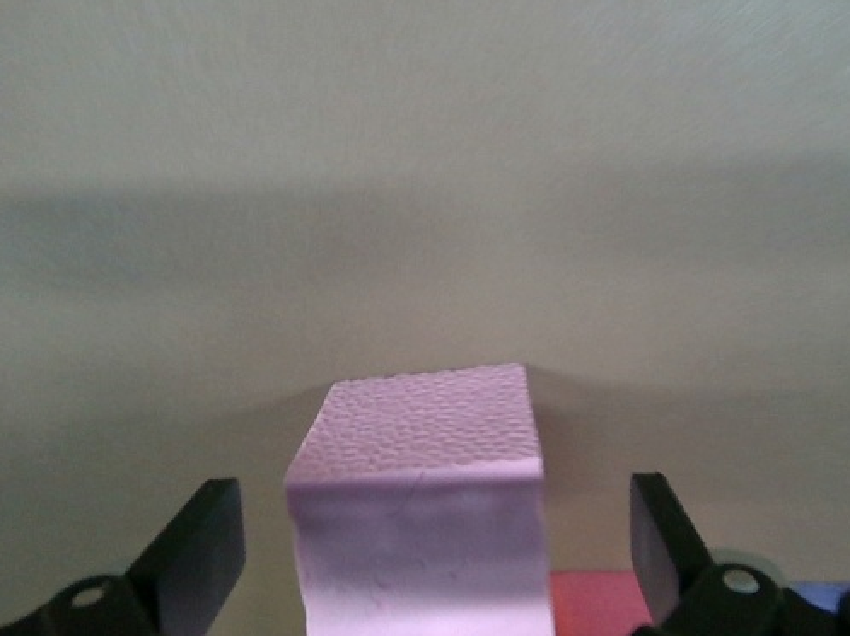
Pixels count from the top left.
To get the purple block at pixel (x=415, y=473) straight ahead of the gripper, up or down in its camera view?
Answer:
up
How much distance separates the camera from the purple block at pixel (x=415, y=473)? Answer in meters. Roughly is fine. Number only.
Answer:
0.15
